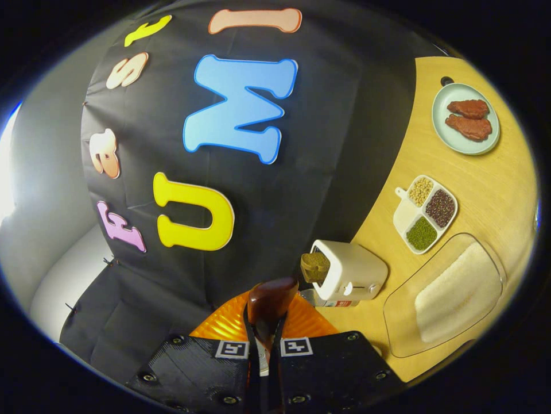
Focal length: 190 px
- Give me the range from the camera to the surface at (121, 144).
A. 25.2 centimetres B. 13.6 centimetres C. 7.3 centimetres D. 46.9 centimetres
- D. 46.9 centimetres
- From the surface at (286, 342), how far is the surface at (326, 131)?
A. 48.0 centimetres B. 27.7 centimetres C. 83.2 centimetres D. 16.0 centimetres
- A. 48.0 centimetres
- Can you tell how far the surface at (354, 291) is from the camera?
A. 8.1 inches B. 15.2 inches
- B. 15.2 inches
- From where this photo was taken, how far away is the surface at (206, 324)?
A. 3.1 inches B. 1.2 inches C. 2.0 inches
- A. 3.1 inches
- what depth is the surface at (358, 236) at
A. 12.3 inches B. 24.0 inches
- B. 24.0 inches
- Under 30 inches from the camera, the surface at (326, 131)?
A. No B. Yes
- B. Yes
